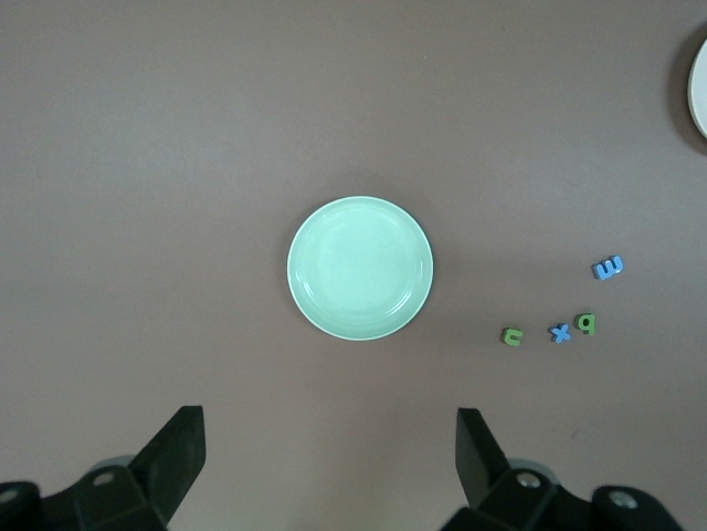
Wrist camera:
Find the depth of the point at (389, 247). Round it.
24 inches, roughly.
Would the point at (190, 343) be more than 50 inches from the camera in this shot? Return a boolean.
False
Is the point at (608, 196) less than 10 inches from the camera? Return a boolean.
False
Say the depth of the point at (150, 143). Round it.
Approximately 23 inches.
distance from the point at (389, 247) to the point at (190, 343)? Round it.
I'd say 13 inches.
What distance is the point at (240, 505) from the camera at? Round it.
About 26 inches.
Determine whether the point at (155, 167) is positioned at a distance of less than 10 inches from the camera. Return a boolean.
False
